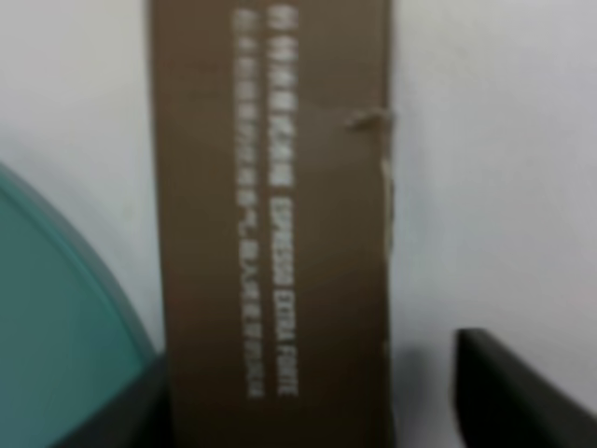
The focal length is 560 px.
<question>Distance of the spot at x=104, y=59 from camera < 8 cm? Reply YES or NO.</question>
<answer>NO</answer>
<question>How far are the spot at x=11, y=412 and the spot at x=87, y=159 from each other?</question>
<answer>67 mm</answer>
